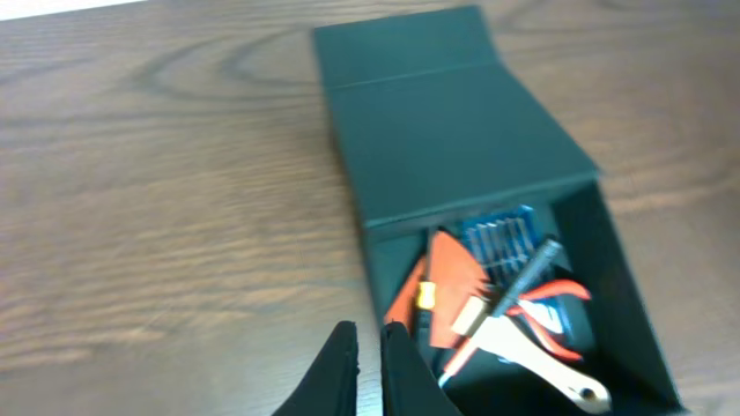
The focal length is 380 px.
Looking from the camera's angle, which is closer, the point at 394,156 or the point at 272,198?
the point at 394,156

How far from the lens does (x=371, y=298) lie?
0.348 m

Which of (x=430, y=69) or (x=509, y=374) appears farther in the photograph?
(x=430, y=69)

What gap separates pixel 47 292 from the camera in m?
0.327

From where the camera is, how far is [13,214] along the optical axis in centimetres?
34.0

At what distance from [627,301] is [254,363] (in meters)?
0.314

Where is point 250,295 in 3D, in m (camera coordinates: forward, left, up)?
(0.340, 0.111, -0.079)

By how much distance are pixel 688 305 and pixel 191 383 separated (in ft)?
1.561

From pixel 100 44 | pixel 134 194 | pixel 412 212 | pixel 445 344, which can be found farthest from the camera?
pixel 100 44

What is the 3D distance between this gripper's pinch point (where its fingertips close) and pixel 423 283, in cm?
23.7

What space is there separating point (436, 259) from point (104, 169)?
32.5cm

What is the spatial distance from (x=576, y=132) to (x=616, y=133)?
0.047m

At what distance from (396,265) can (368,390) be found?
0.112 metres

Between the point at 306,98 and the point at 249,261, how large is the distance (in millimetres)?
176

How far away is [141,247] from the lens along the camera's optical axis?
0.342m

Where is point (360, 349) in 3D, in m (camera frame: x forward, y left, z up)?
(0.336, 0.011, -0.126)

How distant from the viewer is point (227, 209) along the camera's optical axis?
35.7cm

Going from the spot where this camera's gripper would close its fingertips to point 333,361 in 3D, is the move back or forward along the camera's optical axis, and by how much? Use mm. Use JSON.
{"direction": "back", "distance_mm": 25}

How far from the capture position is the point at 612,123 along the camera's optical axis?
41.5 centimetres

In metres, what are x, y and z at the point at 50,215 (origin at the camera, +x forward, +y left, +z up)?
(0.342, 0.298, -0.006)

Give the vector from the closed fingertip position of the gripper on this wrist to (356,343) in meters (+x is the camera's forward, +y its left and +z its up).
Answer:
(-0.010, 0.003, 0.003)

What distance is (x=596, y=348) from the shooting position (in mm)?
345

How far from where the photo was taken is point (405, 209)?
0.935 ft

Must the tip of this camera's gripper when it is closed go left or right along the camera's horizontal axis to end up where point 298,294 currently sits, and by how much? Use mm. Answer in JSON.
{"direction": "left", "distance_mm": 67}

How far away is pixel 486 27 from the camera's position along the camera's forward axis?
0.431 metres

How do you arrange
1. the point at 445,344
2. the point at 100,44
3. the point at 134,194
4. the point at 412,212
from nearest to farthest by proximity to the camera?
1. the point at 412,212
2. the point at 445,344
3. the point at 134,194
4. the point at 100,44

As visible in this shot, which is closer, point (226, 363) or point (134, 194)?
point (226, 363)
